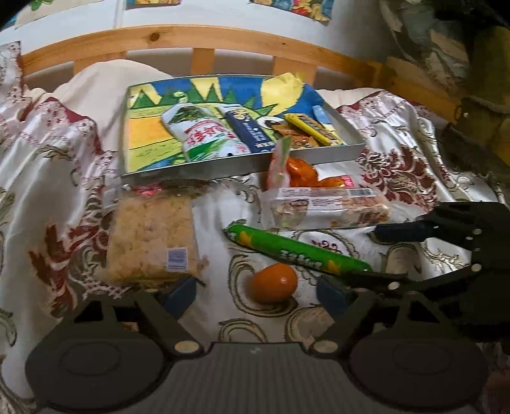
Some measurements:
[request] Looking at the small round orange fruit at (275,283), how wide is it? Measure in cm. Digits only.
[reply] 3.7
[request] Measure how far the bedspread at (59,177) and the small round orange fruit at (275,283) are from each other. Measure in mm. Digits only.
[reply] 243
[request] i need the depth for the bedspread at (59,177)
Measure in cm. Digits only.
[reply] 18.4
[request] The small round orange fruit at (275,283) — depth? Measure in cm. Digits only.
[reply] 16.5
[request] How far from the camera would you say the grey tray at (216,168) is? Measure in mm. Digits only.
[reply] 258
